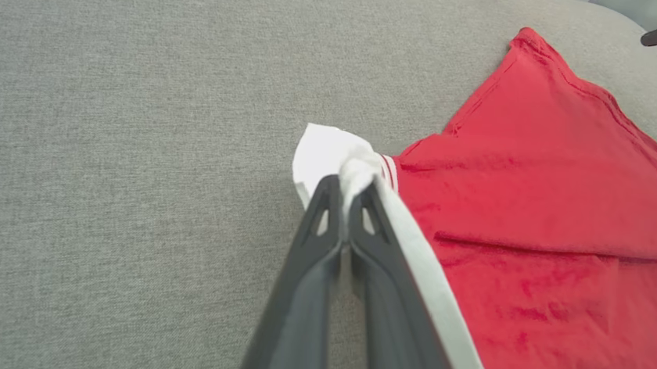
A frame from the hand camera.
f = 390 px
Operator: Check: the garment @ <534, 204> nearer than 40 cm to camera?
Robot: yes
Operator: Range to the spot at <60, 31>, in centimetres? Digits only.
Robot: 24.0
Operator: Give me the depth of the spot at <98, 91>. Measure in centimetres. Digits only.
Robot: 22.7
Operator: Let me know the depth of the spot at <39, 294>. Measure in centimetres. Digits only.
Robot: 17.5
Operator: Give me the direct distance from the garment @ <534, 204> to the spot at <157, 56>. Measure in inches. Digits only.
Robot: 11.0
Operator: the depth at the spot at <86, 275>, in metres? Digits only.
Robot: 0.184
